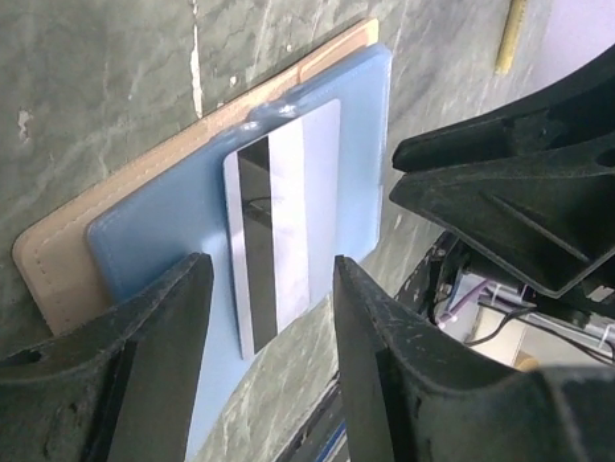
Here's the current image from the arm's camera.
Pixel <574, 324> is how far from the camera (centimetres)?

46.6 centimetres

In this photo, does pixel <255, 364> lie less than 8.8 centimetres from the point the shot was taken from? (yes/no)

No

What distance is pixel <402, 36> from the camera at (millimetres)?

240 millimetres

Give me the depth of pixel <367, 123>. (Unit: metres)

0.199 metres

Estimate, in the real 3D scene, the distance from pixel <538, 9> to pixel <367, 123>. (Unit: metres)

0.442 metres

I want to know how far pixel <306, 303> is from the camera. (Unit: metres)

0.208 metres

